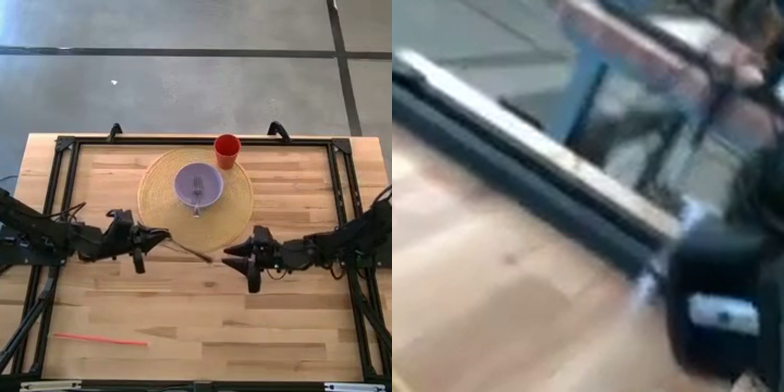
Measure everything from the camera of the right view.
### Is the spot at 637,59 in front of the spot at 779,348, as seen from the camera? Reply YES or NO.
NO

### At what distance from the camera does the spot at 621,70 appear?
About 1848 millimeters

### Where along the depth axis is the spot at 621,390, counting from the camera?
About 517 millimeters

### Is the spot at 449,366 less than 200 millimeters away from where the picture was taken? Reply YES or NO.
NO

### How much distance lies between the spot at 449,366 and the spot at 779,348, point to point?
About 222 millimeters

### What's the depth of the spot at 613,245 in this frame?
About 686 millimeters

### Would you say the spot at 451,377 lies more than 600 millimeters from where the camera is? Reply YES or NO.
NO

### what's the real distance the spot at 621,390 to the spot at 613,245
About 187 millimeters

